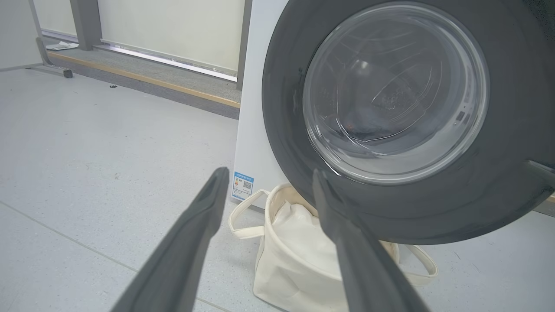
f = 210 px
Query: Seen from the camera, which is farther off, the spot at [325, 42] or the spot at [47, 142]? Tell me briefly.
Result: The spot at [47, 142].
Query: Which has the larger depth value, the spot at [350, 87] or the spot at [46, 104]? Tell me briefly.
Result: The farther one is the spot at [46, 104].
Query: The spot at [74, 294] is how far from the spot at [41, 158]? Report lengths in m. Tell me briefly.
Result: roughly 0.493 metres
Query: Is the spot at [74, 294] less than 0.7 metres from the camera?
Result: yes
